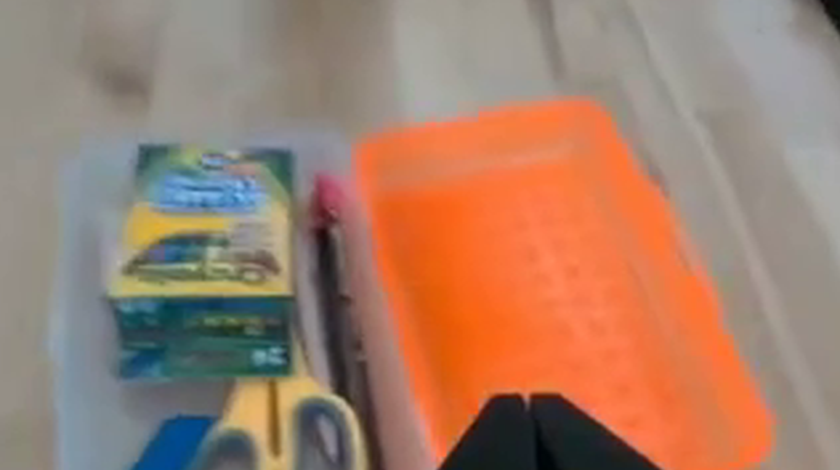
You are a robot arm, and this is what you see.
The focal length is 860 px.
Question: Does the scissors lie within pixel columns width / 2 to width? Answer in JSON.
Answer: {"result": "no"}

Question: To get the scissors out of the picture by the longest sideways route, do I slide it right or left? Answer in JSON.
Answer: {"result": "right"}

